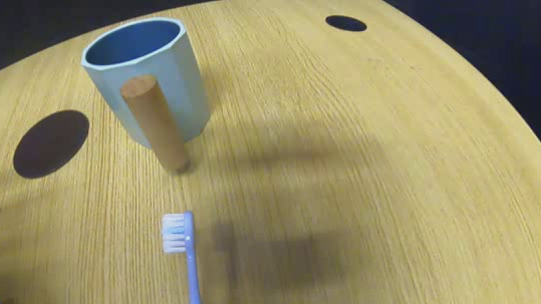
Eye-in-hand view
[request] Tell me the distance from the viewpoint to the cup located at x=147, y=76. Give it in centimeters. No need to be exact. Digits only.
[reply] 17
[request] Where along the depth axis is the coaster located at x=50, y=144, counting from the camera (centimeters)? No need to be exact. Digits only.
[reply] 27
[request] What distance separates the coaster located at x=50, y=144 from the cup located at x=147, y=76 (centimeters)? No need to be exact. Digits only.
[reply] 18
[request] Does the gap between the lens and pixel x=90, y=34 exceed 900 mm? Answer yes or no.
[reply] No
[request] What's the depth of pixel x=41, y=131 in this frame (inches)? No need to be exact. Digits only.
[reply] 11
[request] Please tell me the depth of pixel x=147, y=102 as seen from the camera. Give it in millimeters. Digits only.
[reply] 169
